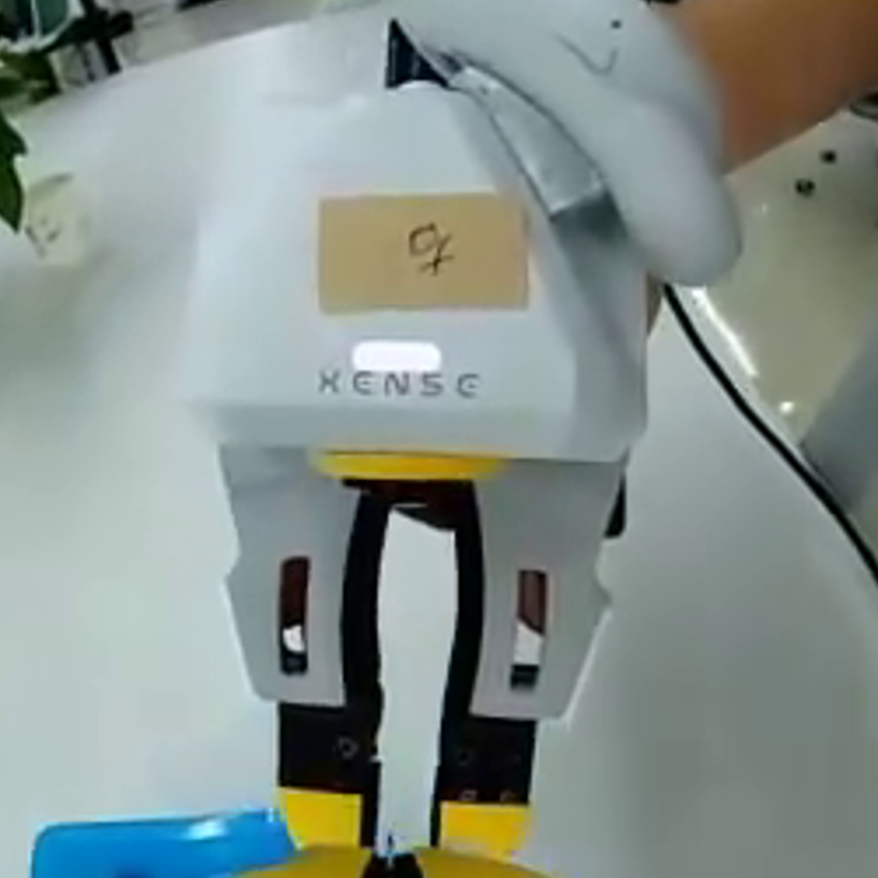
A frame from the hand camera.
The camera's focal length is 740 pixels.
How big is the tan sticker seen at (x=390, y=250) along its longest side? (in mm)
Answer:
25 millimeters.
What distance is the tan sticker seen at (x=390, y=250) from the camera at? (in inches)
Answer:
3.3 inches.
